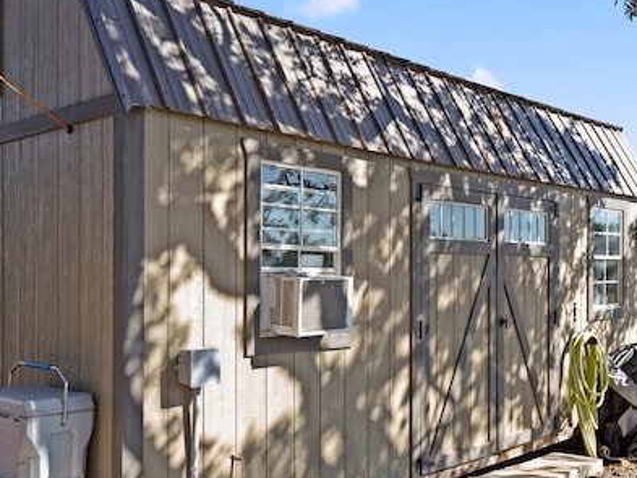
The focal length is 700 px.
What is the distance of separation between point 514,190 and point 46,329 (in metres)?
3.94

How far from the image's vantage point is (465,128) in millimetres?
5793

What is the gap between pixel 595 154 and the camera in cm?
749

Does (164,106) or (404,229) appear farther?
(404,229)

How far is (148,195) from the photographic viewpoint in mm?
3541

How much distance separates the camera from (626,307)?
7726 mm

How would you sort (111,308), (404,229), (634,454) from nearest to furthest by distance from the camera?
(111,308)
(404,229)
(634,454)

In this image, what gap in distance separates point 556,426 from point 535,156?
256 centimetres

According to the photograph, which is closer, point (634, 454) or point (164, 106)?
point (164, 106)

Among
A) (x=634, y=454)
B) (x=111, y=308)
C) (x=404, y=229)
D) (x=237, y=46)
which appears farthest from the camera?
(x=634, y=454)

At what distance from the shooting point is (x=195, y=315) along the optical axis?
12.2 feet

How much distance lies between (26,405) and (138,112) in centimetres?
151

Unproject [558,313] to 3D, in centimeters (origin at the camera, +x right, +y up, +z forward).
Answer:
(228, -71, 662)

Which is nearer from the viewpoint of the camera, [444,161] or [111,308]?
[111,308]

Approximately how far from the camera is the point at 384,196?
16.0 ft

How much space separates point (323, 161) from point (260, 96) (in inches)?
22.7

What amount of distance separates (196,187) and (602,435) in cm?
517

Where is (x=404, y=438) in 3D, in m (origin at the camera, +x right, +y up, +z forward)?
(0.61, -1.41, 4.98)

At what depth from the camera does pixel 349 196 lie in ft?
15.0

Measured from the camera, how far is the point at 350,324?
4.46m

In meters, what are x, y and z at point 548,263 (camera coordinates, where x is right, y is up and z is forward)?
(2.14, -0.23, 6.49)

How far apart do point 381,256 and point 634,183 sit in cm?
451

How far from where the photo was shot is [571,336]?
6840 millimetres
